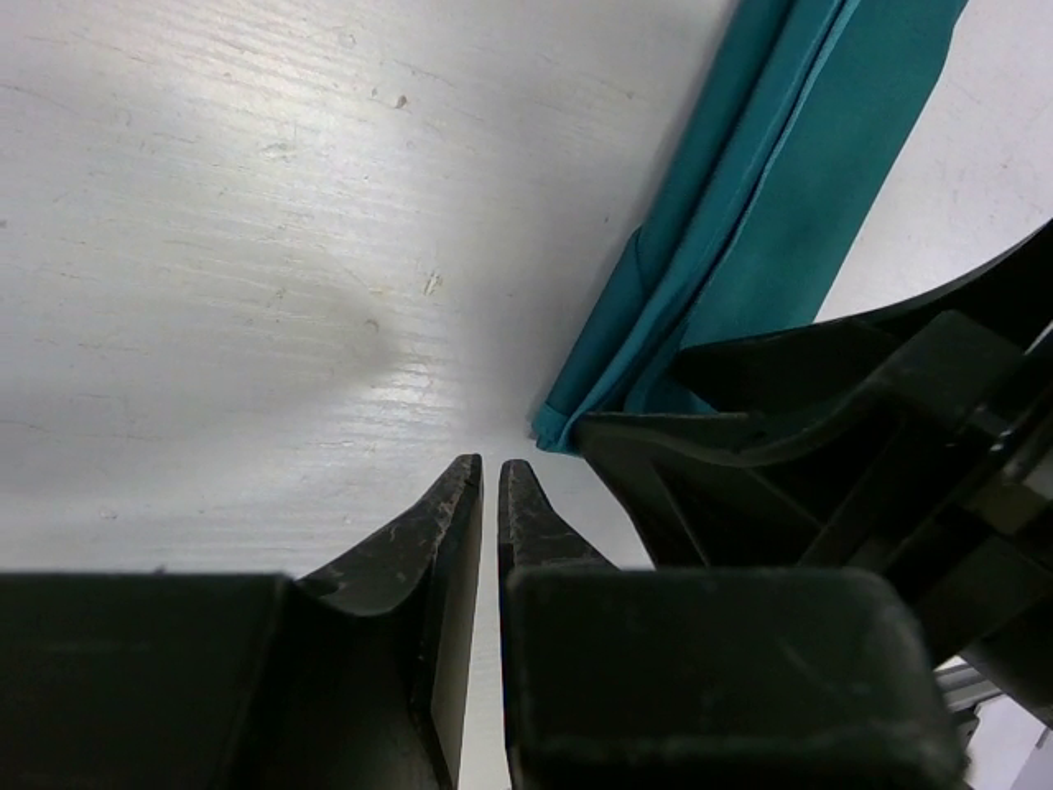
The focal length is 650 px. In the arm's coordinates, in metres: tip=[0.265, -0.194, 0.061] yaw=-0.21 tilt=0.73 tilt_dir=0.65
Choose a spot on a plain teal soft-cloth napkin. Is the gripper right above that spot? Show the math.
Plain teal soft-cloth napkin: at (816, 91)
Where the gripper would land: (416, 411)
Error right in the image ≈ 0.130 m
Error up in the image ≈ 0.089 m
Image right, in the arm's axes = (cos(yaw), sin(yaw)) = (cos(-0.21), sin(-0.21)) = (0.978, -0.208)
Image up, in the arm's axes = (-sin(yaw), cos(yaw)) = (0.208, 0.978)
Move = error right · image right + error up · image up = 0.130 · (0.978, -0.208) + 0.089 · (0.208, 0.978) = (0.146, 0.060) m
Goal = tip + move = (0.265, -0.194) + (0.146, 0.060) = (0.411, -0.134) m
Distance to move = √(0.146² + 0.060²) = 0.158 m
Lined up (within 0.02 m)? 0.158 ≥ 0.02, so no
